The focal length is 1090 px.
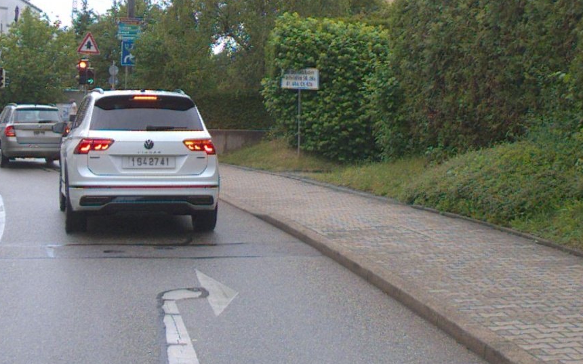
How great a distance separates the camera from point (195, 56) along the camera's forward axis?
34.7m

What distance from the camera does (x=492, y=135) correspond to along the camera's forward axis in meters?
16.9

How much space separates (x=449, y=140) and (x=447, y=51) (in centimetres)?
151

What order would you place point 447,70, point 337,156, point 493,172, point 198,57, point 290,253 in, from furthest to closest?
point 198,57 → point 337,156 → point 447,70 → point 493,172 → point 290,253

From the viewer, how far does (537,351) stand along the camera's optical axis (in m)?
6.53

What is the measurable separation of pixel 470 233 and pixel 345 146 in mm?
11846

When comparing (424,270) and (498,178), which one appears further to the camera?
(498,178)

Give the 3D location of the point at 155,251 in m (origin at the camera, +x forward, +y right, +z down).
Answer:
(11.46, -1.42, 0.69)

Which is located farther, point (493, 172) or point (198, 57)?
point (198, 57)

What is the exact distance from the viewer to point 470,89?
17.0 metres

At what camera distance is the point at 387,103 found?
20.3 meters

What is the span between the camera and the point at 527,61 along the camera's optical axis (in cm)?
1520

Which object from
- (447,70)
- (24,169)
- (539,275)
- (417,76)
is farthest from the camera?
(24,169)

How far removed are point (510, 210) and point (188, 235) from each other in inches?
145

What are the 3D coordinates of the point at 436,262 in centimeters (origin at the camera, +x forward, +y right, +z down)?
(1019, 132, 70)

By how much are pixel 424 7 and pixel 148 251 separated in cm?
902

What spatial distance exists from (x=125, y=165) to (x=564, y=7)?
5868mm

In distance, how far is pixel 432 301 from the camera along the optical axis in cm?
821

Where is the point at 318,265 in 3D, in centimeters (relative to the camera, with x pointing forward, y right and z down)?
(1057, 26, 76)

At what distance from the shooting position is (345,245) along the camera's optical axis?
36.8ft

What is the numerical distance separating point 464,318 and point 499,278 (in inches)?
73.7

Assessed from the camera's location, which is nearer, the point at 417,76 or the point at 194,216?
the point at 194,216

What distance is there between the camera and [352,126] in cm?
2387
